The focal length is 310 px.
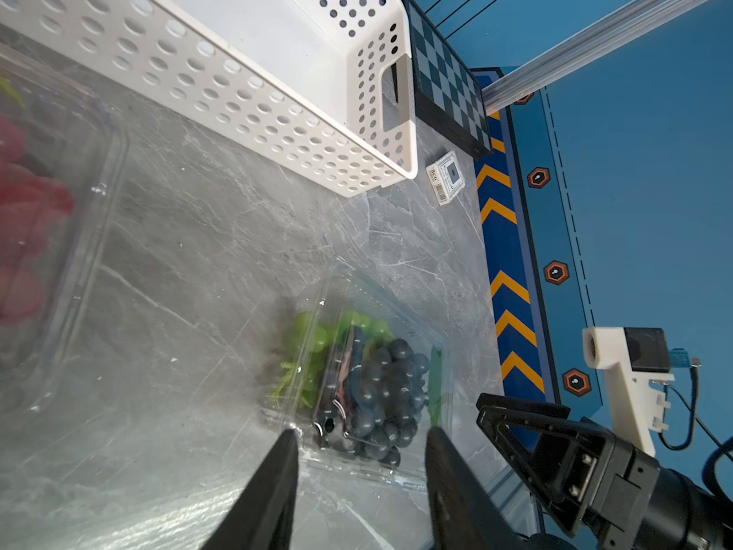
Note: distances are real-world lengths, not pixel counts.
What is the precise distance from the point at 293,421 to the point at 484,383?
38.3 cm

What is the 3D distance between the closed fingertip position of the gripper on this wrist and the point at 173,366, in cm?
15.1

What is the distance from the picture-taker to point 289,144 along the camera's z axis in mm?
244

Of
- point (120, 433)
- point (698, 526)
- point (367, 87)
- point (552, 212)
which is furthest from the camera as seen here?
point (552, 212)

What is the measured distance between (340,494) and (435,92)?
51.6 cm

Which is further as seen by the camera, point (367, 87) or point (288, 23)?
point (367, 87)

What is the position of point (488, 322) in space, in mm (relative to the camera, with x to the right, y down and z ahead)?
(225, 83, 571)

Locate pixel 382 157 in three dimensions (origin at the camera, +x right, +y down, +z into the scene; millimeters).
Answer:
(13, -92, 256)

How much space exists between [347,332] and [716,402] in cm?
58.0

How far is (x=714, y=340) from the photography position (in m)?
0.466

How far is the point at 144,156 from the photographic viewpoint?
198 mm

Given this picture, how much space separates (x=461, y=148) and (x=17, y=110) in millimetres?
609

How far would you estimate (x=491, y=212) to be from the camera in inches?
27.86

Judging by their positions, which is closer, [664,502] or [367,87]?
[664,502]

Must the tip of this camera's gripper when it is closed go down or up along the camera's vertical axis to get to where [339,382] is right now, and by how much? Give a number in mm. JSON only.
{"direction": "down", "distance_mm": 28}

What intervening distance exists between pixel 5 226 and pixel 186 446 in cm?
14.2

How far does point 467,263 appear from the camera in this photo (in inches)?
21.53

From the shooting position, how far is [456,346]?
46.4 cm

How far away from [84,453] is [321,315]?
16.9 centimetres

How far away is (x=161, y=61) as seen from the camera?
6.80 inches

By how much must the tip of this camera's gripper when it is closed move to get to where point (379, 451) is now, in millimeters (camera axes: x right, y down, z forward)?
(11, 79, 144)

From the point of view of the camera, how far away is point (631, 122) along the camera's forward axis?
1.842 feet

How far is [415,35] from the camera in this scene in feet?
1.543

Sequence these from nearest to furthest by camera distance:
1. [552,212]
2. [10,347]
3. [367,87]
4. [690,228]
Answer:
[10,347], [367,87], [690,228], [552,212]

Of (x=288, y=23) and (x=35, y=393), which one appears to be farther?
(x=288, y=23)

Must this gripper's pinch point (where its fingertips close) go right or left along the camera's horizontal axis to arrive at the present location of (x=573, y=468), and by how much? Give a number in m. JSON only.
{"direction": "right", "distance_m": 0.140}

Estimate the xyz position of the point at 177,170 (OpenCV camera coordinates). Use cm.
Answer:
(-13.0, -6.8, 21.1)
